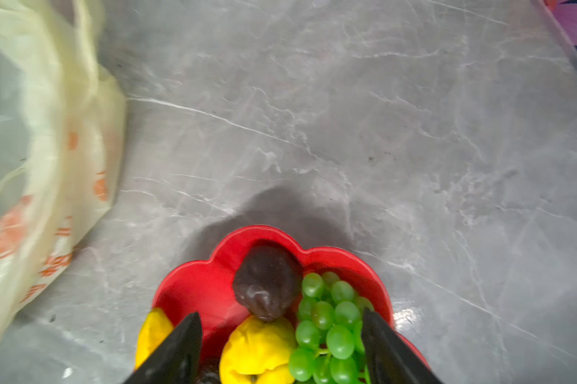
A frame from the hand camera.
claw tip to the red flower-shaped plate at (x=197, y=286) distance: 15.8 centimetres.
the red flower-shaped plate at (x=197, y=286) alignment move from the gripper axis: 8.0 centimetres to the left, then 8.9 centimetres down.
